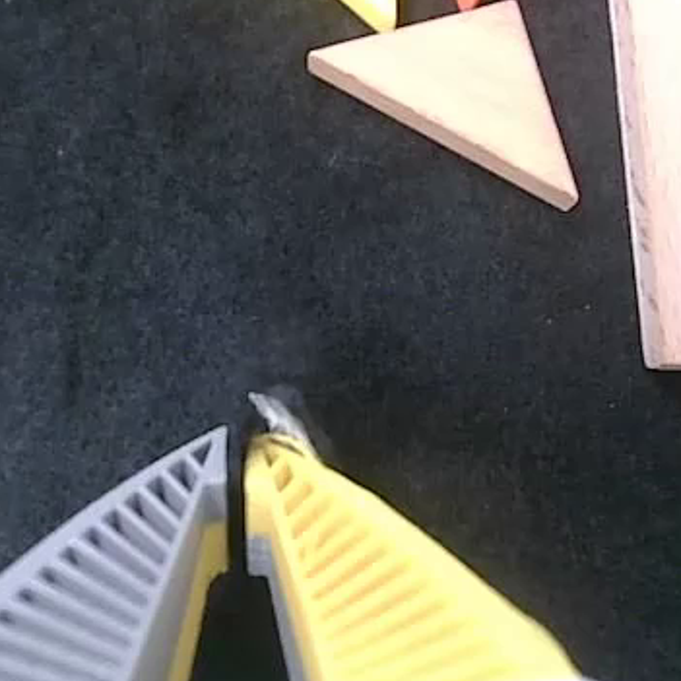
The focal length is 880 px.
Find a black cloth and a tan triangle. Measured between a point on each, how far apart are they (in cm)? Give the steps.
Black cloth: at (28, 193), depth ≈ 14.4 cm
Tan triangle: at (454, 76), depth ≈ 14.2 cm
Offset across the image ≈ 7.1 cm
Depth offset = 14.4 - 14.2 = 0.2 cm
Distance = √(offset across the image² + depth offset²) = √(7.1² + 0.2²) = 7.1 cm
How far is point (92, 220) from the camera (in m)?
0.143
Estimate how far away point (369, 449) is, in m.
0.137
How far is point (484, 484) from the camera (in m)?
0.136
